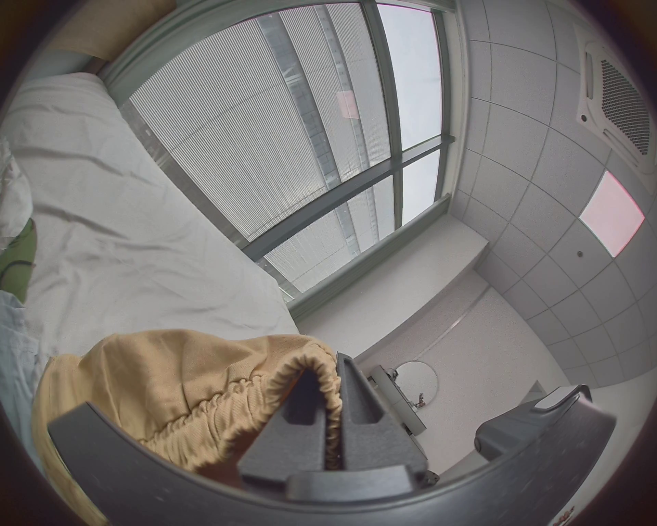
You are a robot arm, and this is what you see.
Going straight from the surface at (x=400, y=283) to the surface at (x=290, y=281) covers 1.3 metres.
Comparing the surface at (x=187, y=301) with the surface at (x=364, y=237), the nearer to the camera is the surface at (x=187, y=301).
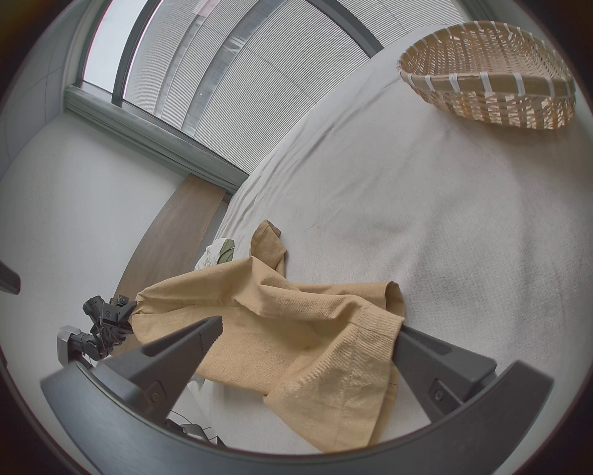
Going straight from the surface at (x=393, y=207) to the surface at (x=262, y=109) covers 1.3 metres.
Comparing the surface at (x=393, y=207) with the surface at (x=355, y=185), the nearer to the camera is the surface at (x=393, y=207).
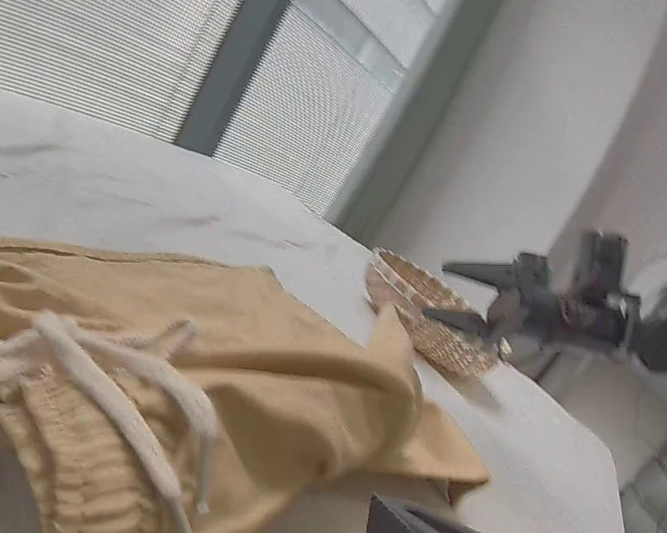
Going straight from the surface at (x=276, y=45) to the surface at (x=213, y=85) covers 0.3 metres.
Comparing the surface at (x=74, y=411) with the surface at (x=530, y=173), the nearer to the camera is the surface at (x=74, y=411).
